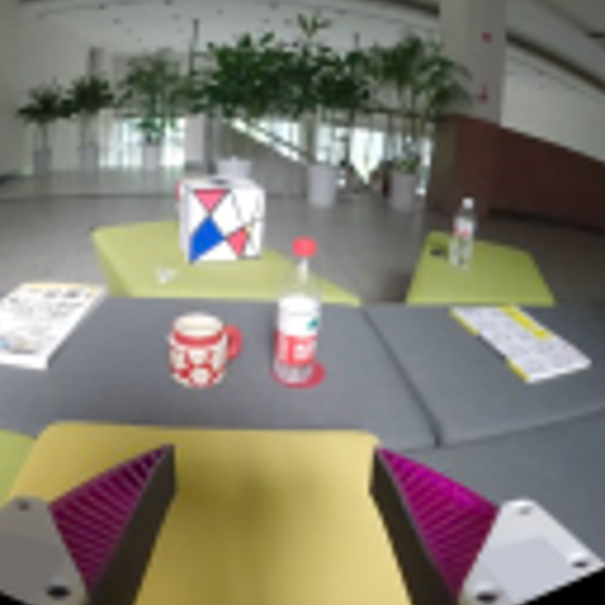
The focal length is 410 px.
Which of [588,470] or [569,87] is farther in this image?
[569,87]

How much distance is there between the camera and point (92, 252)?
236.4 cm

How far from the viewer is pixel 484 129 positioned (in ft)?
13.68

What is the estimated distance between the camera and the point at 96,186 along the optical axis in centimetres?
448.1

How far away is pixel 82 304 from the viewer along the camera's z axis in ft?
2.60

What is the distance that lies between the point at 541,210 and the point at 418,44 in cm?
281.9

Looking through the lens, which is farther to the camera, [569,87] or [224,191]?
[569,87]

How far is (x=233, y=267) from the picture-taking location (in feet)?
3.62

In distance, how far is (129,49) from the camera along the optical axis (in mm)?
7567

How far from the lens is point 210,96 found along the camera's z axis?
3450 mm

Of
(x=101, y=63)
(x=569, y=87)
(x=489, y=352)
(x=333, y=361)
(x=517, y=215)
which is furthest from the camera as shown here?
(x=101, y=63)

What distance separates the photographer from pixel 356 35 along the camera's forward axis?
20.497 feet

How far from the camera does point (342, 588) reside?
30.8 cm

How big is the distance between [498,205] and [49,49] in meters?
7.67

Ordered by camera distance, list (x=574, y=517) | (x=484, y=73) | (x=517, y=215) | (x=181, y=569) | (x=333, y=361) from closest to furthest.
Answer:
1. (x=181, y=569)
2. (x=574, y=517)
3. (x=333, y=361)
4. (x=484, y=73)
5. (x=517, y=215)

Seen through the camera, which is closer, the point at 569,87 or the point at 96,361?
the point at 96,361

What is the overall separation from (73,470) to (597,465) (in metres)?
0.75

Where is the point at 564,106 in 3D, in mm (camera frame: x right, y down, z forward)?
(6043, -4365, 7112)

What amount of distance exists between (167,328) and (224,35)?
27.556ft

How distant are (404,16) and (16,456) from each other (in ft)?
22.93

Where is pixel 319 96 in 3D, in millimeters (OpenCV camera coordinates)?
(188, -2018, 3718)

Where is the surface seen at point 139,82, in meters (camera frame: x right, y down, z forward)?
(-2.352, -3.245, 5.121)

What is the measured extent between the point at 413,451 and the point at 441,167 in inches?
181.05
